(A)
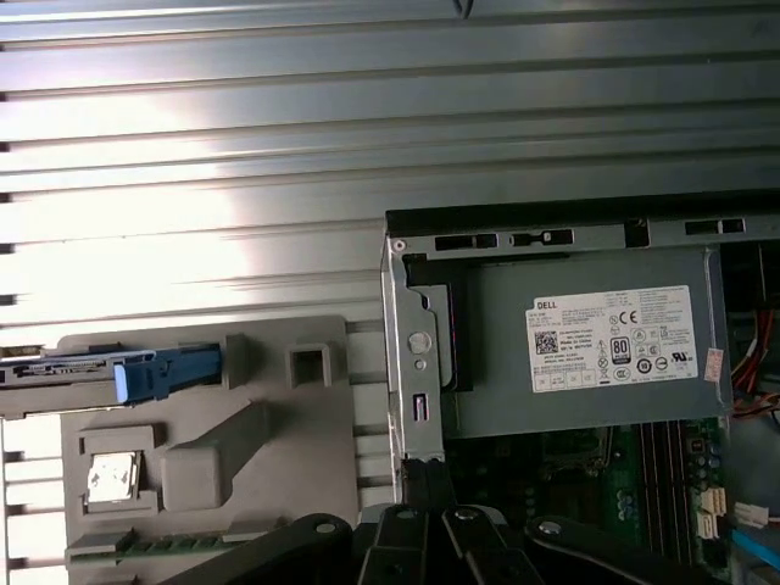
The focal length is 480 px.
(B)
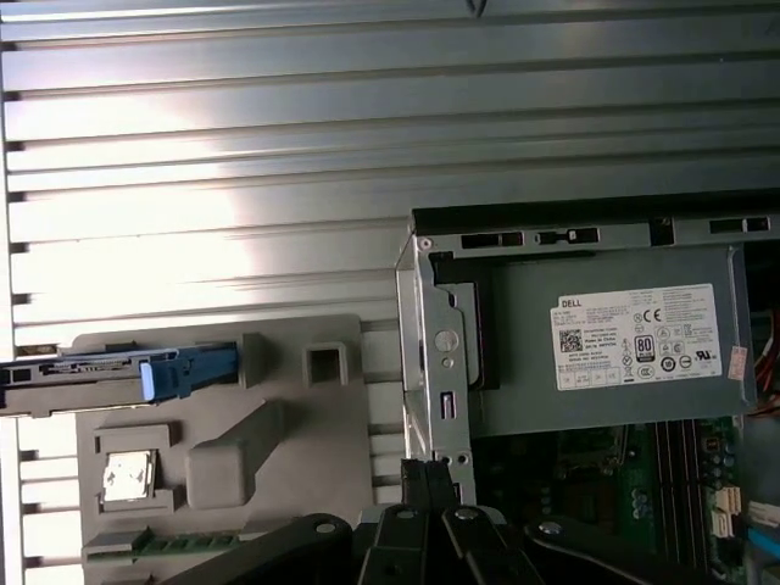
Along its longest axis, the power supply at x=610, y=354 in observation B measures 11.8 centimeters.
